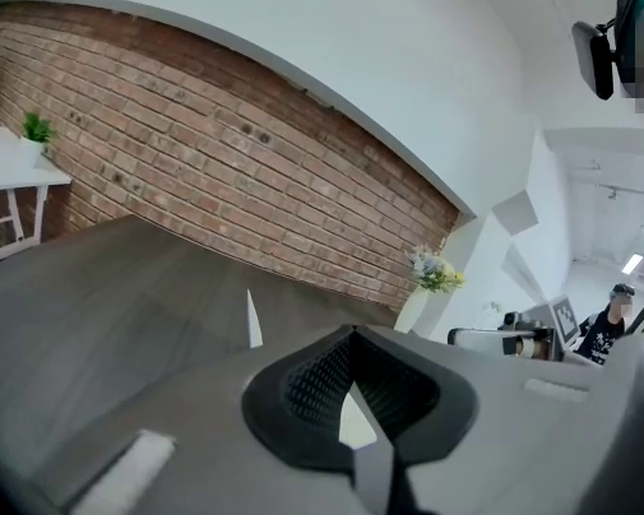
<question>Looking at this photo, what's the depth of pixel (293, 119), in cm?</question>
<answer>Somewhere near 58.5 cm.</answer>
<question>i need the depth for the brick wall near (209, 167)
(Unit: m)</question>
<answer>0.575 m, roughly.</answer>
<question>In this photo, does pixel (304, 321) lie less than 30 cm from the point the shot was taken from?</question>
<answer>no</answer>
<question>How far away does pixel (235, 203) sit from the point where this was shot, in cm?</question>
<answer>63.8 cm.</answer>
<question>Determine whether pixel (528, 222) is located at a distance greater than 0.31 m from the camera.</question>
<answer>yes</answer>
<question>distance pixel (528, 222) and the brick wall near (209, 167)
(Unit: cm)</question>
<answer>161.6 cm or so.</answer>
